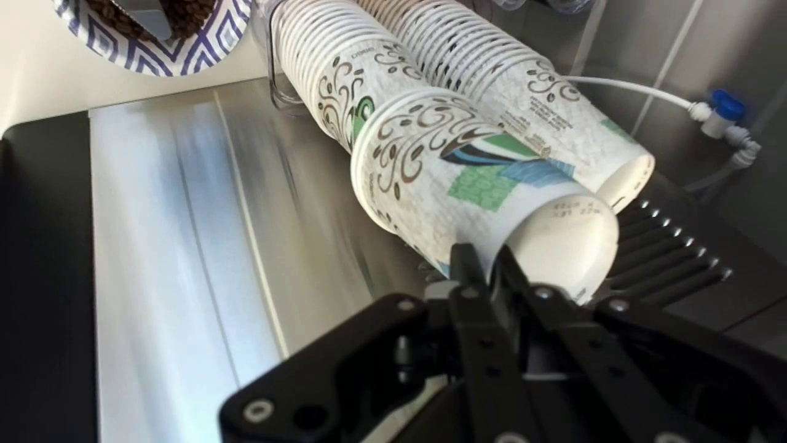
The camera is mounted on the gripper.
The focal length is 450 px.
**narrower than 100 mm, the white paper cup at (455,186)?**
Yes.

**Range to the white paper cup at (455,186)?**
About 181 mm from the camera.

